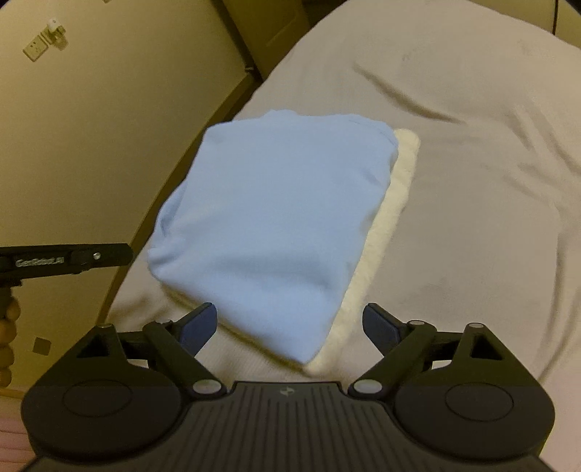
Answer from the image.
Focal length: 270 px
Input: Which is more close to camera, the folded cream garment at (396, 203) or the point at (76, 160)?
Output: The folded cream garment at (396, 203).
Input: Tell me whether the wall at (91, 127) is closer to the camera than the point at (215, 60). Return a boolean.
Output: True
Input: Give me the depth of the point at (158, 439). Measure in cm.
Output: 3.8 cm.
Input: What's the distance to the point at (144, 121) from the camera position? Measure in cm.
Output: 93.8 cm.
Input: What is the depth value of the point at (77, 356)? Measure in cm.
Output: 5.8 cm.
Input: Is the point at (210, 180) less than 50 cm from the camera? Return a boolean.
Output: True
